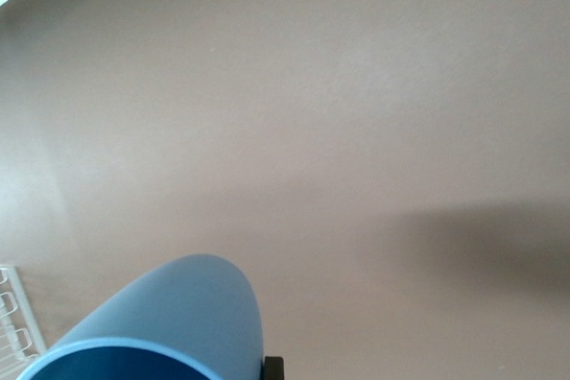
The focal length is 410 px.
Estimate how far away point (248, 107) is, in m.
0.41
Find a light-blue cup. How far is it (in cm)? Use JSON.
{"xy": [172, 342], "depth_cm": 10.9}
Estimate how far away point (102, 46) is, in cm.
49.3
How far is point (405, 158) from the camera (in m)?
0.34
